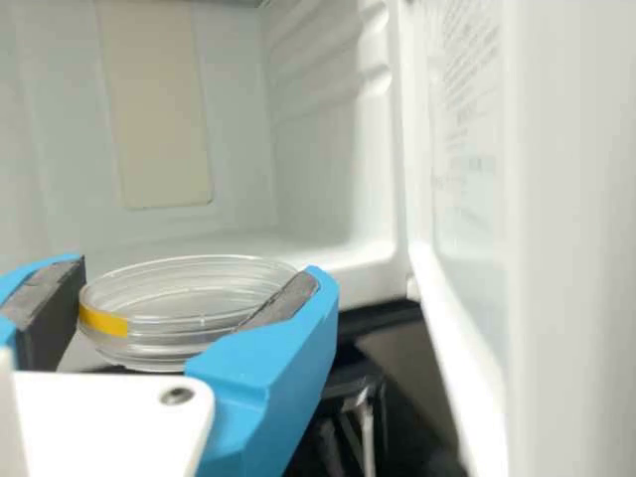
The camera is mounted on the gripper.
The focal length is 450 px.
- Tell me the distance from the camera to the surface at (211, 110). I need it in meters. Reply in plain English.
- Depth: 0.519 m.
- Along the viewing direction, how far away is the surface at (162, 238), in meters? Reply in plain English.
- About 0.524 m.
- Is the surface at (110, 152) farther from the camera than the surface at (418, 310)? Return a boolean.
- true
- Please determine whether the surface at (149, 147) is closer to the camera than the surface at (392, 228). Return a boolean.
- false
